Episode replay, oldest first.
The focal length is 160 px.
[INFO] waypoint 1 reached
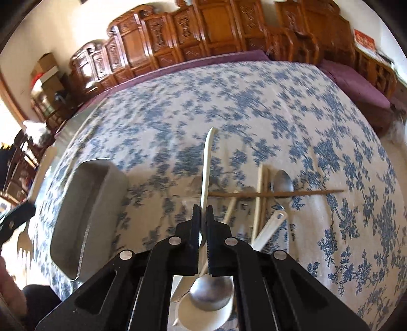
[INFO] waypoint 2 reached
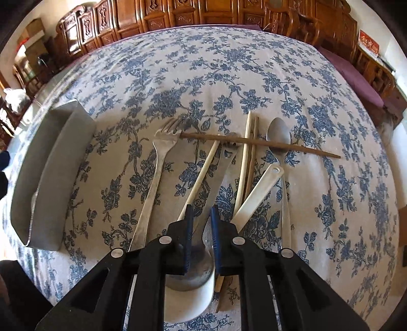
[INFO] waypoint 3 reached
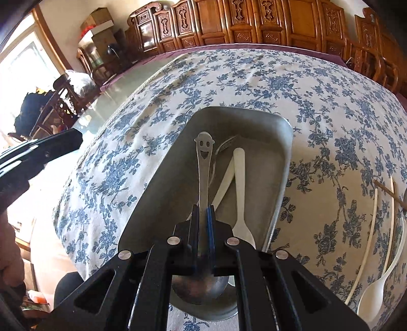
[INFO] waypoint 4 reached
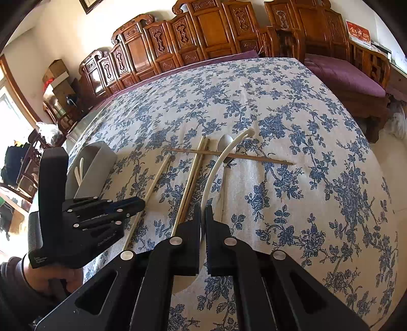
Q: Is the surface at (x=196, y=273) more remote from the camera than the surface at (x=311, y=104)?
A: No.
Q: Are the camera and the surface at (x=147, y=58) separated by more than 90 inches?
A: No.
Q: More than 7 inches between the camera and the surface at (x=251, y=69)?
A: Yes.
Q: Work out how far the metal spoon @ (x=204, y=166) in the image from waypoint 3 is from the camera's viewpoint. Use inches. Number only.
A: 5.2
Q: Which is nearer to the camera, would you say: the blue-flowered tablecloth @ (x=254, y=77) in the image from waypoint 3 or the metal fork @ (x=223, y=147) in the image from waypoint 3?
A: metal fork
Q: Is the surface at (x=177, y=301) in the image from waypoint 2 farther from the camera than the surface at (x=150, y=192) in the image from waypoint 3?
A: No.
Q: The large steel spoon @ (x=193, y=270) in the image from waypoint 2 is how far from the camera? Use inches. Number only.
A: 4.5
